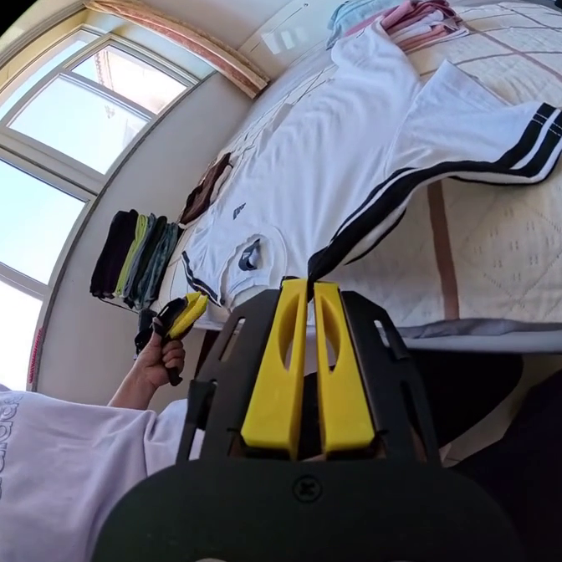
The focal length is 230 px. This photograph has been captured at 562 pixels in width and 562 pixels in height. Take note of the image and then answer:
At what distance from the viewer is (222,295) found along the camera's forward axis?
52.9 cm

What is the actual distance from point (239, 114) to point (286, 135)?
204.5 centimetres

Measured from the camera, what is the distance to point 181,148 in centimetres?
180.6

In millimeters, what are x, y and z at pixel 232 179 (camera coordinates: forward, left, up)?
(840, 184, 379)

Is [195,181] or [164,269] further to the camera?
[195,181]

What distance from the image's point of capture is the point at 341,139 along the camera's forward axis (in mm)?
375

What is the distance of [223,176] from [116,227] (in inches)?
23.89

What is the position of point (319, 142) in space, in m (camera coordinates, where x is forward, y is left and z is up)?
(0.434, -0.068, 0.283)

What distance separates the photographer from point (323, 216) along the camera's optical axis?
0.319 meters

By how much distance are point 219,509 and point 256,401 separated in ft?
0.111

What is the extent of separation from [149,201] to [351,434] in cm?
200.9

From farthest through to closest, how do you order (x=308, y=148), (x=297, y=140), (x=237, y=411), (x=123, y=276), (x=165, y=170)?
1. (x=165, y=170)
2. (x=123, y=276)
3. (x=297, y=140)
4. (x=308, y=148)
5. (x=237, y=411)

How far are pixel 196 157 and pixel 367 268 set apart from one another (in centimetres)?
211.6

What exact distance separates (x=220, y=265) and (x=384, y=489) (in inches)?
21.13

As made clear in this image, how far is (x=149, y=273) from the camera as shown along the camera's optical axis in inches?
44.45

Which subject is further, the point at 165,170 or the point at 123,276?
the point at 165,170

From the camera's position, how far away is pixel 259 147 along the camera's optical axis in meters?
0.792

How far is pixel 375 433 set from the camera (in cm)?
5.3

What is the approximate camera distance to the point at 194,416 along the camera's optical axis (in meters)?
0.064

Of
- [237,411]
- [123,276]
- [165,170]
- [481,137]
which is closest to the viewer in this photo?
[237,411]

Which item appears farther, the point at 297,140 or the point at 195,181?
the point at 195,181

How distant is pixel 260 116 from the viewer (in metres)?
1.319

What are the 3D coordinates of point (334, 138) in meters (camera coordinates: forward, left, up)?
(0.397, -0.091, 0.272)
